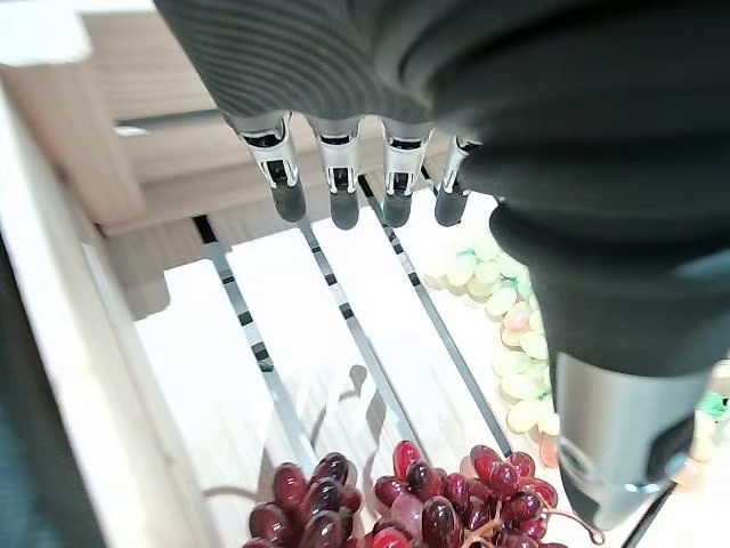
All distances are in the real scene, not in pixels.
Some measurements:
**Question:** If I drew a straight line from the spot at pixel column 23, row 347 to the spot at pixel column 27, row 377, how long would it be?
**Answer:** 1.3 cm.

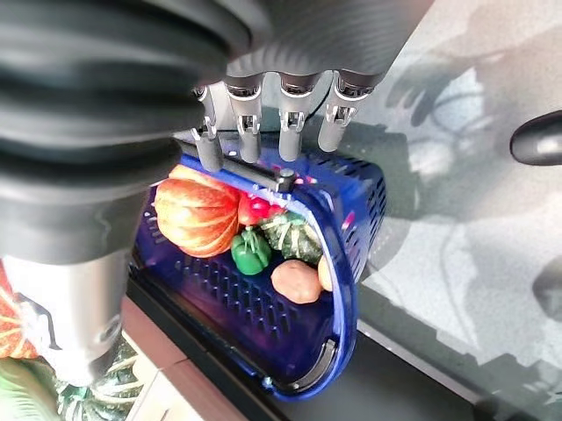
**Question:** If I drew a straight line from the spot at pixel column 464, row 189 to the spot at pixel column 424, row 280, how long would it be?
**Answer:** 21.1 cm.

